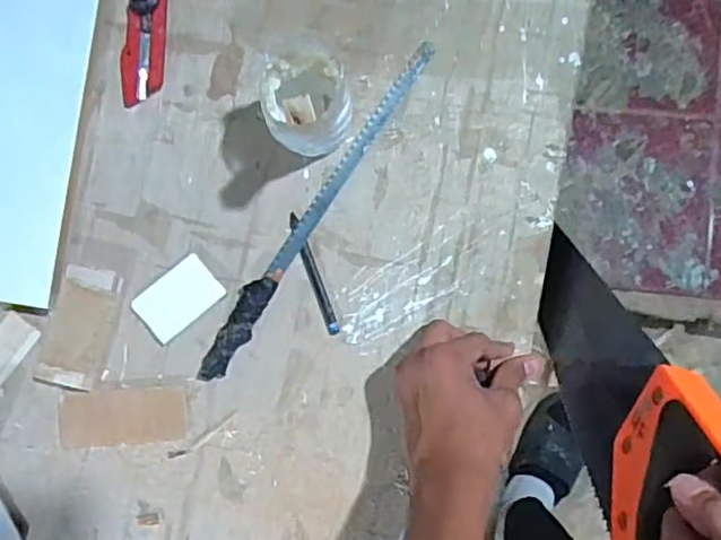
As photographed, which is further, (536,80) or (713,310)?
(713,310)

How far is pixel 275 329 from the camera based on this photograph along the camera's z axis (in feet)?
1.77

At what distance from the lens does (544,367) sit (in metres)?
0.52

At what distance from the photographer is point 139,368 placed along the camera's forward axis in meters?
0.53

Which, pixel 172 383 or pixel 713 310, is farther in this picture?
pixel 713 310

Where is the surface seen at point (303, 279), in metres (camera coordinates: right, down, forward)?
(-0.045, 0.008, 0.539)

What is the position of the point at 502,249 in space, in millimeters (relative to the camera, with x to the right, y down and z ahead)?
(114, -17, 543)

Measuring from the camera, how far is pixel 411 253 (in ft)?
1.78

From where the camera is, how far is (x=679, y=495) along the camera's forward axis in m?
0.31

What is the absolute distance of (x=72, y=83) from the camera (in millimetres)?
519

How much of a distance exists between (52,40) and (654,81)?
95.0 cm

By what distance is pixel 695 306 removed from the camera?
3.669ft

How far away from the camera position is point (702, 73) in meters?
1.11

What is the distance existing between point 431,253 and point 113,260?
9.86 inches

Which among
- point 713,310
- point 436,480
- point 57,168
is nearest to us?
point 436,480

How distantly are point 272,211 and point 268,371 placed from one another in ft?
0.42

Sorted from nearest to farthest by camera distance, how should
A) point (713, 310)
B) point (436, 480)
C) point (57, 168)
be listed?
point (436, 480), point (57, 168), point (713, 310)

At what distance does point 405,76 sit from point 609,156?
2.254ft

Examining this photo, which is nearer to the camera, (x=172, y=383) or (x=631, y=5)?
(x=172, y=383)

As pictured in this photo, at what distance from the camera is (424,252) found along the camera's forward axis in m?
0.54

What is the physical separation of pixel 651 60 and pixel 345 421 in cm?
89.7

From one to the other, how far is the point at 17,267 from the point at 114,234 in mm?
74

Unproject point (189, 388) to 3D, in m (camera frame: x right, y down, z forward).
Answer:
(-0.135, 0.093, 0.533)
